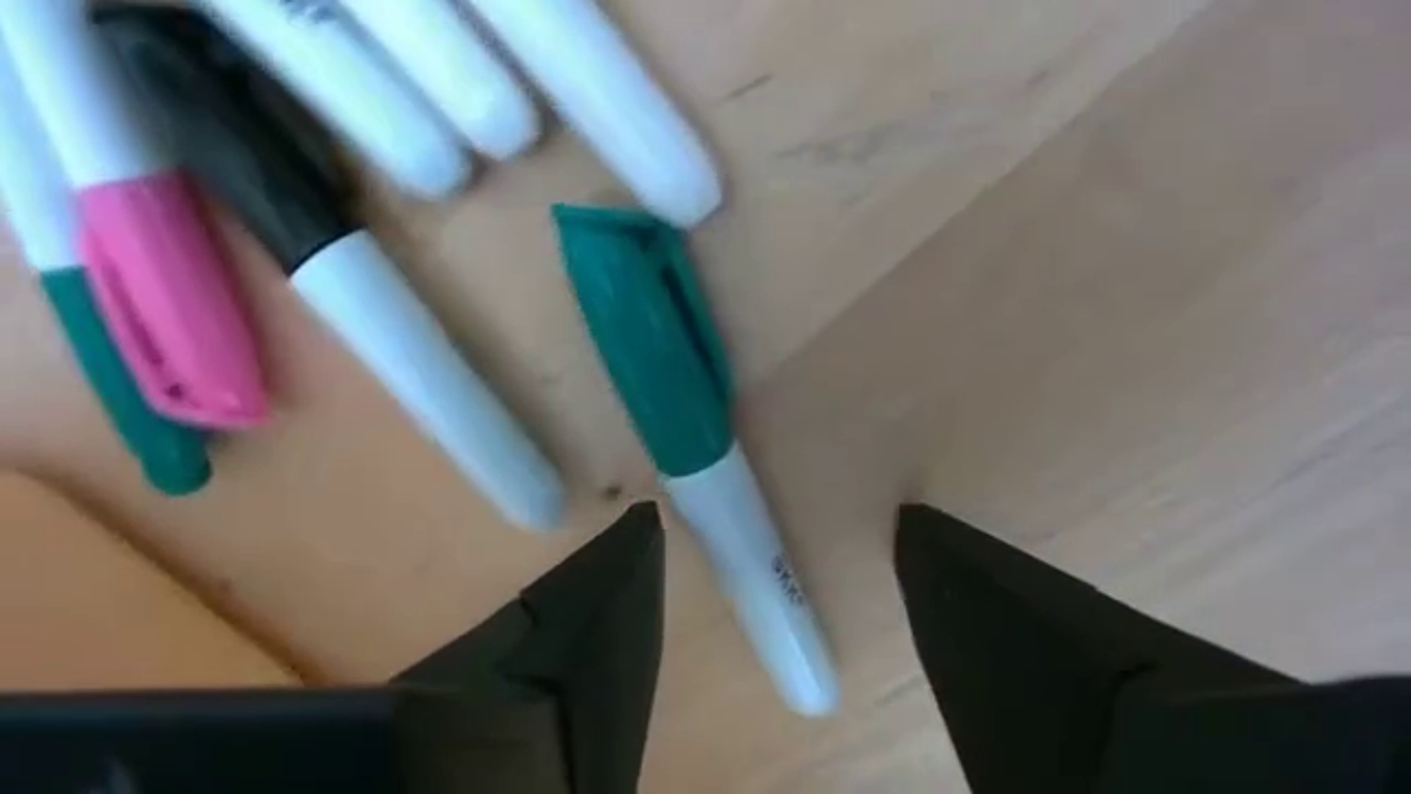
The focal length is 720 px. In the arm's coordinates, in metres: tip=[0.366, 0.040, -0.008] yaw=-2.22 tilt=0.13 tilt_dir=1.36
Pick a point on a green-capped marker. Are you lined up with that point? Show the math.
Green-capped marker: at (702, 451)
Spot straight below the gripper: (777, 529)
Error right in the image ≈ -0.011 m
Error up in the image ≈ 0.017 m
Image right, in the arm's axes = (cos(yaw), sin(yaw)) = (cos(-2.22), sin(-2.22)) = (-0.605, -0.797)
Image up, in the arm's axes = (-sin(yaw), cos(yaw)) = (0.797, -0.605)
Move = error right · image right + error up · image up = -0.011 · (-0.605, -0.797) + 0.017 · (0.797, -0.605) = (0.020, -0.002) m
Target = tip + move = (0.366, 0.040) + (0.020, -0.002) = (0.386, 0.038) m
Length of the move = √(0.020² + (-0.002)²) = 0.02010 m
Lined up (within 0.02 m)? 0.02010 ≥ 0.02, so no
